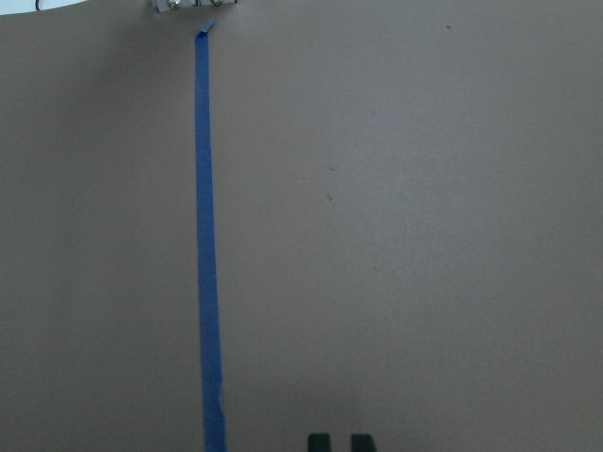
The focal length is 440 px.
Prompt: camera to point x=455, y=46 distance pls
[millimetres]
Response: The camera is 318 mm from point x=455, y=46.

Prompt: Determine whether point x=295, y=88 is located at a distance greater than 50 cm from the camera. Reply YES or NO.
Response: NO

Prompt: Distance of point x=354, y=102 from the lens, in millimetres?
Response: 295 mm, roughly.

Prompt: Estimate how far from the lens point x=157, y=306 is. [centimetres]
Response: 23 cm from the camera.

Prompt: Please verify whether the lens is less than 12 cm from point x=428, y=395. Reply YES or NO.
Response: NO

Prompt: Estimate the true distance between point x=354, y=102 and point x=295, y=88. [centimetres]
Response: About 4 cm.

